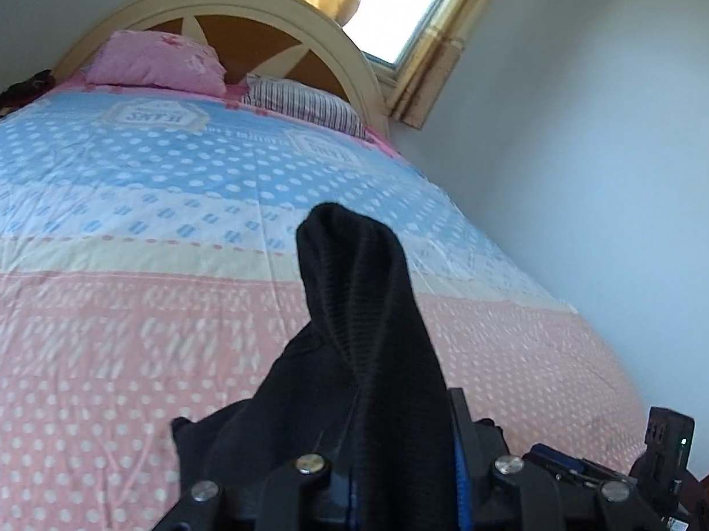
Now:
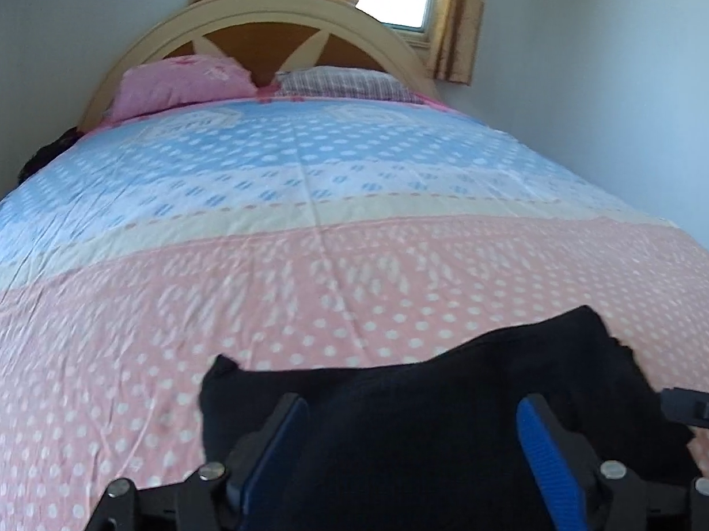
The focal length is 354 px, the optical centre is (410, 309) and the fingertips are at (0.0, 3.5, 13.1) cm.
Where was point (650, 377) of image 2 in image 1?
[513, 448]
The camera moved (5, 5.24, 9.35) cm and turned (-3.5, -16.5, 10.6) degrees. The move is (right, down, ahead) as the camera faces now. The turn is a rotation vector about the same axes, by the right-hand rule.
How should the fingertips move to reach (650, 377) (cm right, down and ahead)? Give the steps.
Match in image 1: (513, 448)
Lens distortion: too large to triangulate
Estimated depth: about 26.1 cm
Right of the camera: about 21.6 cm
Down from the camera: about 6.2 cm
Offset = (right, down, depth) - fingertips = (21.6, 6.2, 26.1) - (0.0, 3.5, 13.1) = (21.6, 2.7, 13.0) cm
Would closing now pinch that exact spot? no
